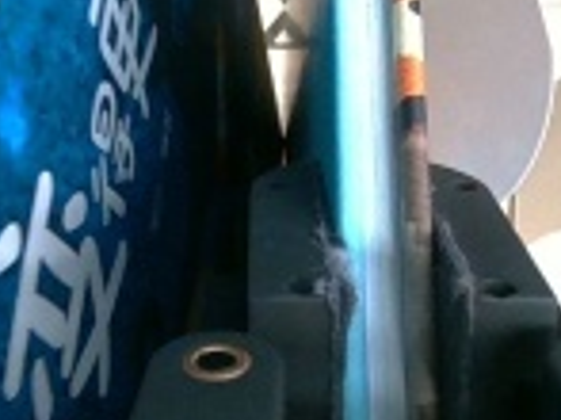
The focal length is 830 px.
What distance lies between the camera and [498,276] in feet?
0.256

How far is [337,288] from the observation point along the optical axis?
0.081 m

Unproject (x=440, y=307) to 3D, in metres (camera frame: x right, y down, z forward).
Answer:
(0.016, 0.010, 0.083)

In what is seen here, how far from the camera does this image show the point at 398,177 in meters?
0.089

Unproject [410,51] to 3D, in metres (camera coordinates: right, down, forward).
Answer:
(0.014, -0.018, 0.091)

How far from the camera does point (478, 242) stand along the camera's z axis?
85mm

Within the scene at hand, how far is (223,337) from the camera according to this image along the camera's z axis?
0.075 metres

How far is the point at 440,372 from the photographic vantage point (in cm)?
8.3

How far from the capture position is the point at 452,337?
0.261 feet

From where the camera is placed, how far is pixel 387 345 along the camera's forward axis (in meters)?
0.084

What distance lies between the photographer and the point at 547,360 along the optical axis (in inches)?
2.83
